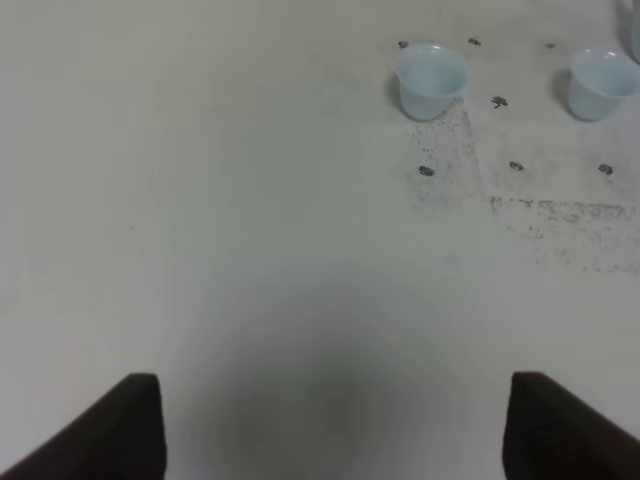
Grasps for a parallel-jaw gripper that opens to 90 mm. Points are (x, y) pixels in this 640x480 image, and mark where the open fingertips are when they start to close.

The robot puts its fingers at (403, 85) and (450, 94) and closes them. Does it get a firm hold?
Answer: No

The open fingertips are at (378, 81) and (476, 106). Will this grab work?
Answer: Yes

